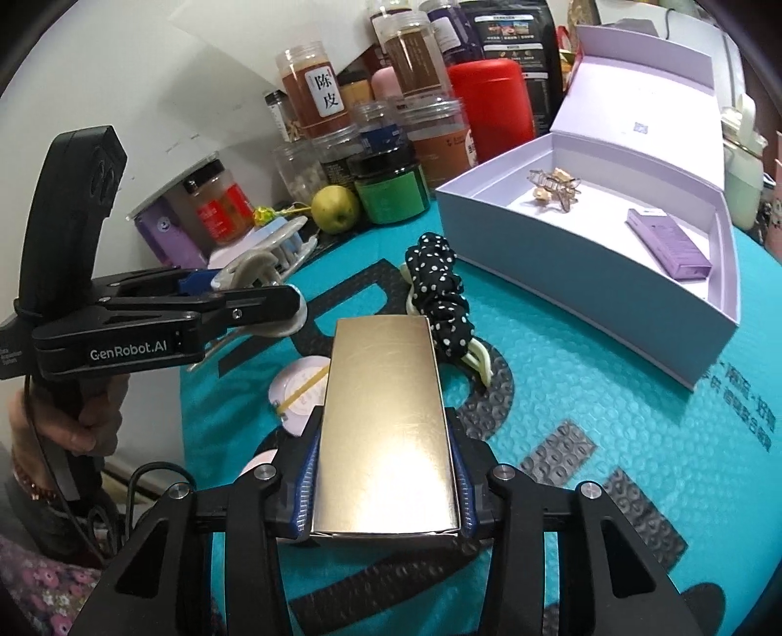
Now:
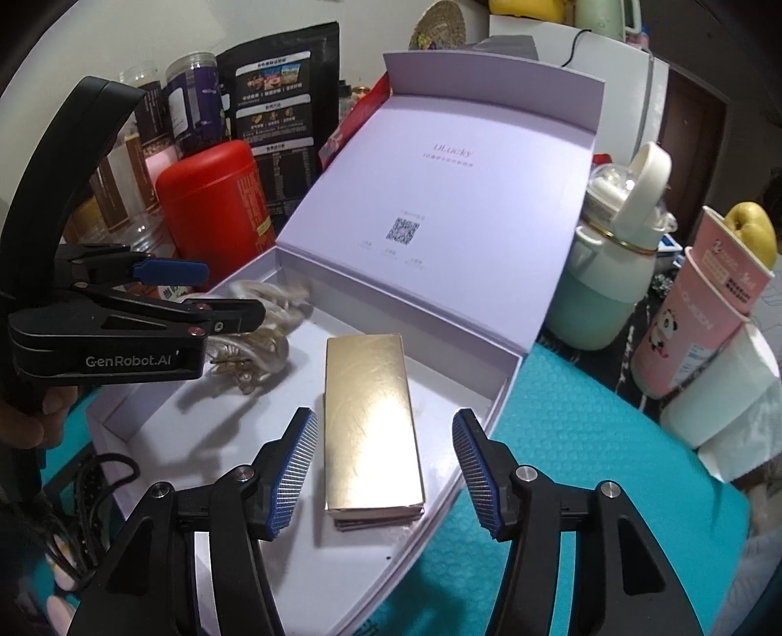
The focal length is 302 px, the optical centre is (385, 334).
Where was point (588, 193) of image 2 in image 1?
[722, 121]
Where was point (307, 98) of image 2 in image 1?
[540, 46]
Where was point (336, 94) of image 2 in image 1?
[557, 47]
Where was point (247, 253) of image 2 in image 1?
[527, 135]
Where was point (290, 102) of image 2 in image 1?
[526, 46]
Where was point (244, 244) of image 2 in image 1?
[525, 127]
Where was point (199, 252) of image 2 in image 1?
[493, 126]
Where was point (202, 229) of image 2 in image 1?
[499, 108]
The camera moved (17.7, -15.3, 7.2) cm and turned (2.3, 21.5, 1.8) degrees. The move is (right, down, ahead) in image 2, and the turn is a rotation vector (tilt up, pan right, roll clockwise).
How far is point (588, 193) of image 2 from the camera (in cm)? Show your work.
Match in image 1: (722, 121)
Lens distortion: too large to triangulate
Depth ≈ 16.8 cm
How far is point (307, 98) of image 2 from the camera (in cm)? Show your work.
Match in image 1: (540, 46)
Lens distortion: too large to triangulate
Depth ≈ 22.4 cm
